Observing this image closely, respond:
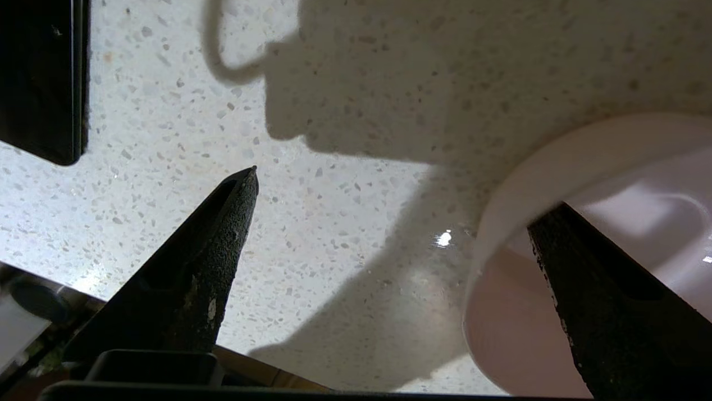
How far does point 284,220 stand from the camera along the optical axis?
0.17m

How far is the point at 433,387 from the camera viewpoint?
0.23m

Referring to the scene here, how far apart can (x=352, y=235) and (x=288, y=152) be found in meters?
0.05

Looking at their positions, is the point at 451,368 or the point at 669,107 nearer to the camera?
the point at 669,107

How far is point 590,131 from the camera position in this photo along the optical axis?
0.12 m

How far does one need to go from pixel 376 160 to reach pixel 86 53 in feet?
0.38

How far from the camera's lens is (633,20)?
111 millimetres

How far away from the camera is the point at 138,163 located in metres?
0.16

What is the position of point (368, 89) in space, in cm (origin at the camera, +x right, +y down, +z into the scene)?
(0.5, -4.0, 13.2)

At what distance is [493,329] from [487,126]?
0.08 m

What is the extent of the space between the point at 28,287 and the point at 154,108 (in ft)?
3.14

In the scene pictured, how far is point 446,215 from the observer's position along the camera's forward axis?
158mm

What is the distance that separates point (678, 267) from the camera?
15.0 centimetres

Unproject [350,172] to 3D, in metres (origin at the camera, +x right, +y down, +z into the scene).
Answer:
(-0.002, -0.011, 0.151)

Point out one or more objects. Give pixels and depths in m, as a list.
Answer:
- pink bowl (536, 167): 0.126 m

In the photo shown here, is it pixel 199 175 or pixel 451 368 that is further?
pixel 451 368

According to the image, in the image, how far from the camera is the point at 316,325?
20.4cm

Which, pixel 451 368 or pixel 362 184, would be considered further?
pixel 451 368
